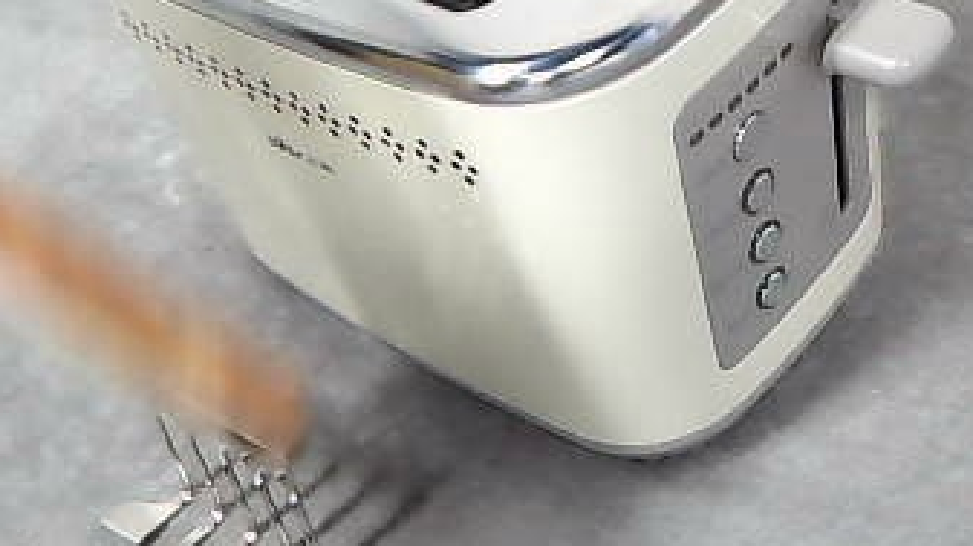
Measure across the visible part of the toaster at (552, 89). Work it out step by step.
Actual span ≈ 23.5 cm
Endpoints: (163, 89), (876, 89)
Span in pixels = 876 − 163 = 713 px
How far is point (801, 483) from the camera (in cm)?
42.8
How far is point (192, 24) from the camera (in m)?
0.40
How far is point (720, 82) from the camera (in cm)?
33.6
